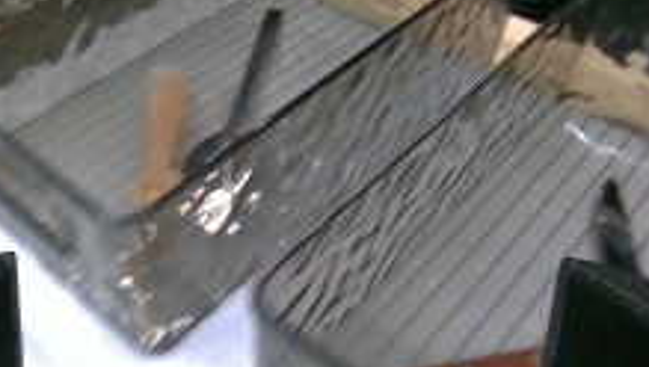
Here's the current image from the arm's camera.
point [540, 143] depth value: 33 cm
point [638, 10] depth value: 33 cm
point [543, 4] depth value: 166 cm
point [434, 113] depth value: 34 cm
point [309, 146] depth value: 24 cm
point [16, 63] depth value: 30 cm
